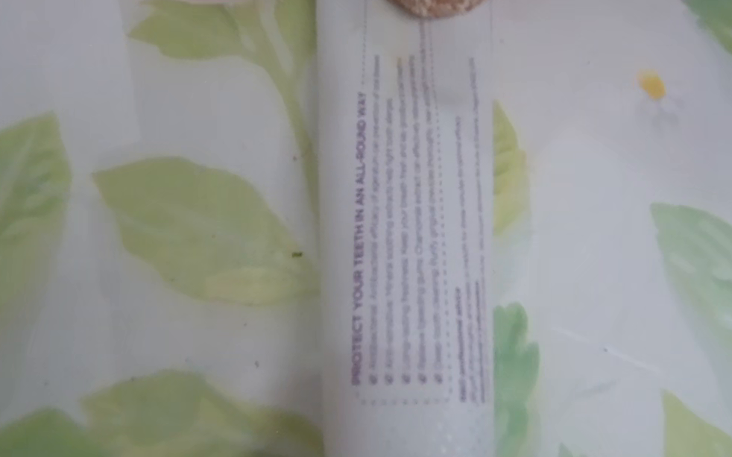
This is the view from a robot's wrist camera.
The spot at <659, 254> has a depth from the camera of 4.6 inches.
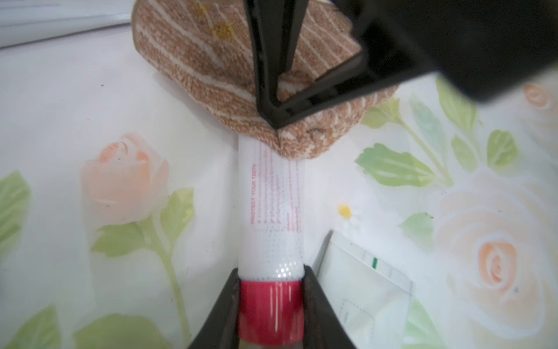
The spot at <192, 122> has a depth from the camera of 4.8 inches.
